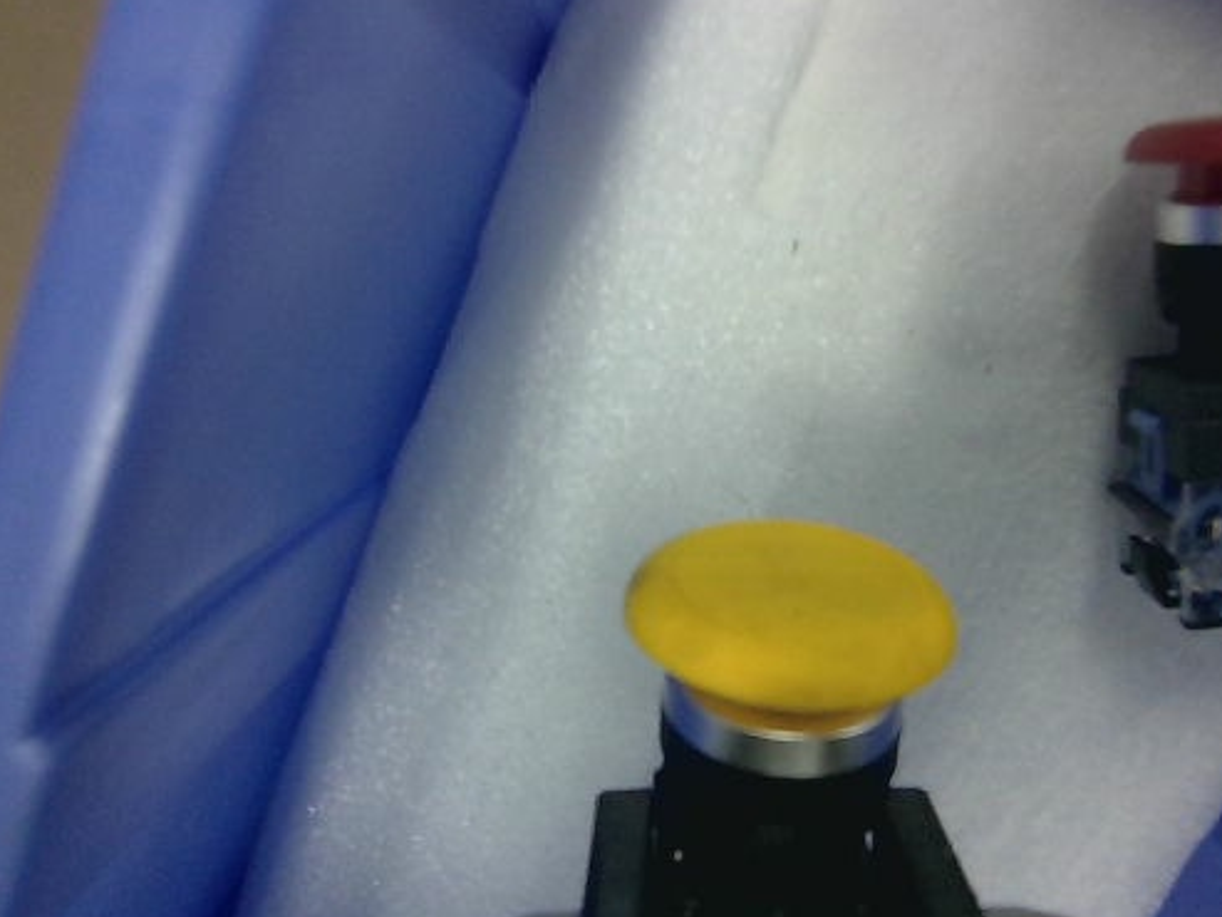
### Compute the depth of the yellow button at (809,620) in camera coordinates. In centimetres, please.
It's 12 centimetres away.

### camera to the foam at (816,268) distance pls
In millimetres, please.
Roughly 192 millimetres from the viewpoint.

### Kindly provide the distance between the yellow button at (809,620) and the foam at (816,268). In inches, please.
~3 inches

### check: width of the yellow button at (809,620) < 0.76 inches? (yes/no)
No

